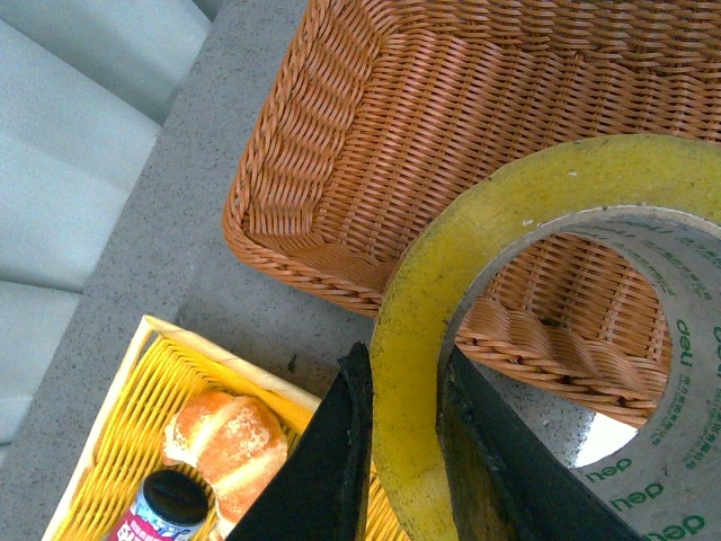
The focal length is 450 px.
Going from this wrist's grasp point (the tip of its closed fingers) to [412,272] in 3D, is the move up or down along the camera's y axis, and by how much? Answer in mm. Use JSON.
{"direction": "up", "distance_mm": 20}

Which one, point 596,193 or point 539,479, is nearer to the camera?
point 539,479

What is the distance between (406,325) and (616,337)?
8.18 inches

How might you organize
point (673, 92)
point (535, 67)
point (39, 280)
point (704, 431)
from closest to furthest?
point (704, 431) < point (673, 92) < point (535, 67) < point (39, 280)

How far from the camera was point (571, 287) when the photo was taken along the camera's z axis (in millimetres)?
264

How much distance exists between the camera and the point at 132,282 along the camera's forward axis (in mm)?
384

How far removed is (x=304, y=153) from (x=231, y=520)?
239 mm

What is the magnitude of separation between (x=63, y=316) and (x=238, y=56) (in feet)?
0.91

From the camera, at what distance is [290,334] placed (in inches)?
12.91

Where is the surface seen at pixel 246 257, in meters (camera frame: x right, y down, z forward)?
(-0.070, -0.012, 0.277)

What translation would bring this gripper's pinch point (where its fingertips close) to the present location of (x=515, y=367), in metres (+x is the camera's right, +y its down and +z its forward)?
(0.065, 0.025, 0.115)

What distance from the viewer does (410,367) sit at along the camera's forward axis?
9.5 centimetres

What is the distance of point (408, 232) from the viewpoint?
0.30 m

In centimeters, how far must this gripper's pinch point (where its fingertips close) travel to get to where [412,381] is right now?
0.8

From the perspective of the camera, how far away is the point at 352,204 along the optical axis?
323 mm

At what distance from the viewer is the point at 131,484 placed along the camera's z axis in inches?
12.22

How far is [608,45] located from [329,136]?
0.617ft

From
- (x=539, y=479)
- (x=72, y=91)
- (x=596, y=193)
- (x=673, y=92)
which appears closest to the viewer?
(x=539, y=479)

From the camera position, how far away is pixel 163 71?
41.3cm

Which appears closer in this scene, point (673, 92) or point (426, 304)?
point (426, 304)

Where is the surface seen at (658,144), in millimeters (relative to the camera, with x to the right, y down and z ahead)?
(59, -26, 88)

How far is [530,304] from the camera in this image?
0.27m

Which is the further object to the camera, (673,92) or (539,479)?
(673,92)

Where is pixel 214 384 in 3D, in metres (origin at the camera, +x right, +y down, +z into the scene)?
(-0.103, 0.076, 0.319)

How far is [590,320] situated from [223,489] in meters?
0.23

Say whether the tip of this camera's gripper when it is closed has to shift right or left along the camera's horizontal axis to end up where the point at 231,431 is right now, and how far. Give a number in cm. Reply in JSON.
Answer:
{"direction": "left", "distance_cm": 8.7}

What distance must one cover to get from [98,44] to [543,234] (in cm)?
39.9
